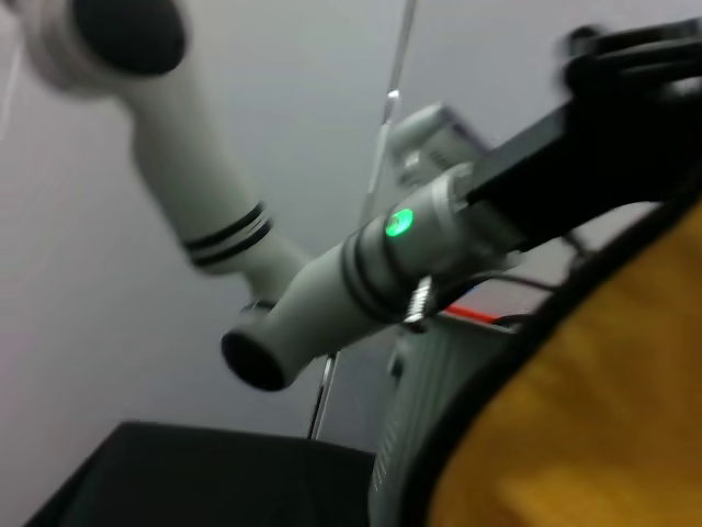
* **the spot at (321, 315) depth (from camera):** 40 cm
* **estimated 3D distance, the spot at (134, 267) to the spot at (294, 144):** 21 cm
* **shallower of the spot at (181, 80) and the spot at (461, 335):** the spot at (181, 80)
* **the spot at (317, 377) depth from viewpoint:** 71 cm
* **the spot at (294, 144) depth value:** 69 cm
